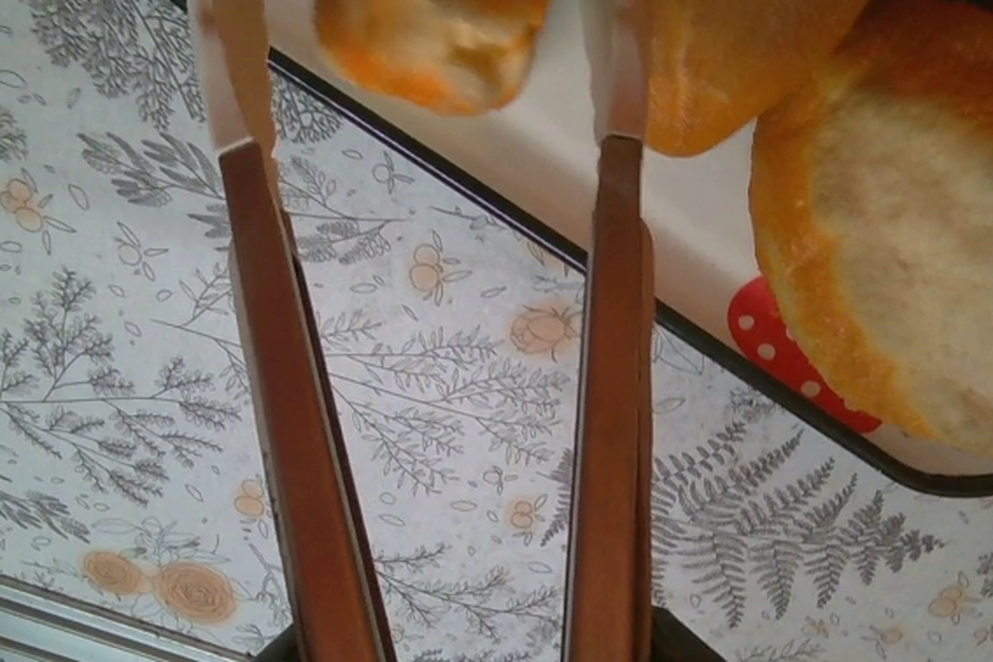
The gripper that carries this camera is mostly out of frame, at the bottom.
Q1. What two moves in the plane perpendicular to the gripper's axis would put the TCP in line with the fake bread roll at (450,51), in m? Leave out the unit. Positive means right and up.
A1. (-0.005, 0.076)

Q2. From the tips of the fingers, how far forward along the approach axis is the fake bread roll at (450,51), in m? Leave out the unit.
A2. 0.111

